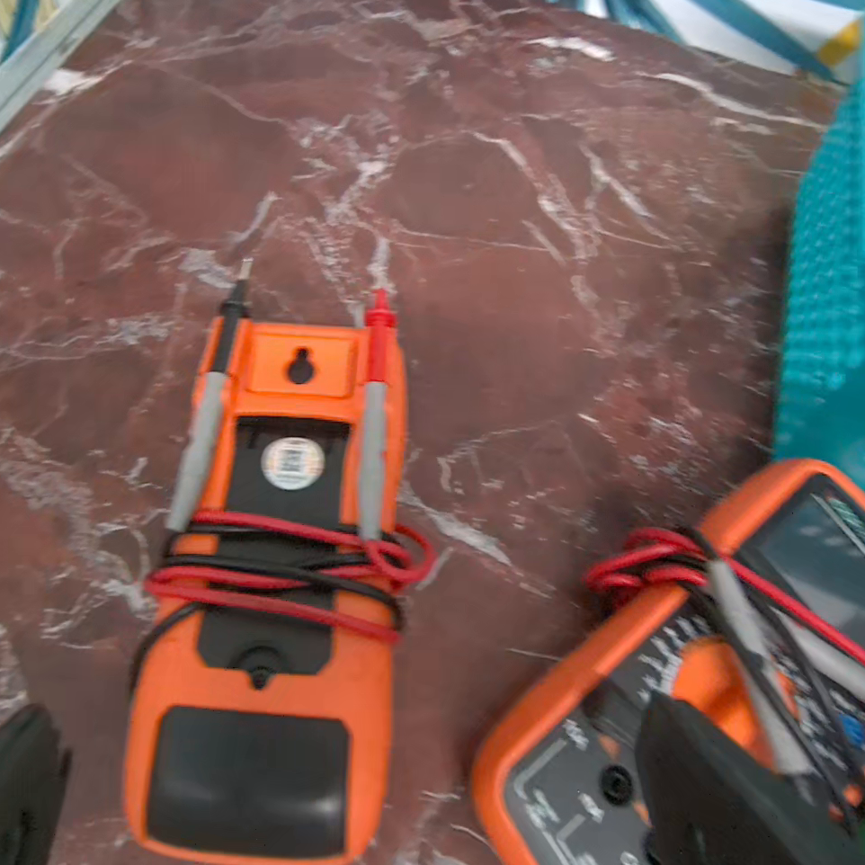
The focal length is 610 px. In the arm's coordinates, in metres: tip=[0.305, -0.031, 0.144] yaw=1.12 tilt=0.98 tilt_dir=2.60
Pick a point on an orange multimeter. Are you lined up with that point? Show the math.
Orange multimeter: pixel (265, 594)
Going straight down, the gripper lands at: (309, 733)
Offset right in the picture ≈ -0.016 m
Offset up in the picture ≈ 0.037 m
Picture right, in the arm's axes = (cos(yaw), sin(yaw)) = (cos(1.12), sin(1.12)) = (0.436, 0.900)
Picture up, in the arm's axes = (-sin(yaw), cos(yaw)) = (-0.900, 0.436)
Move = offset right × picture right + offset up × picture up = -0.016 × (0.436, 0.900) + 0.037 × (-0.900, 0.436) = (-0.040, 0.002) m
Goal = tip + move = (0.305, -0.031) + (-0.040, 0.002) = (0.265, -0.029) m
Length of the move = √((-0.040)² + 0.002²) = 0.040 m
Lined up (within 0.02 m)? 0.040 ≥ 0.02, so no
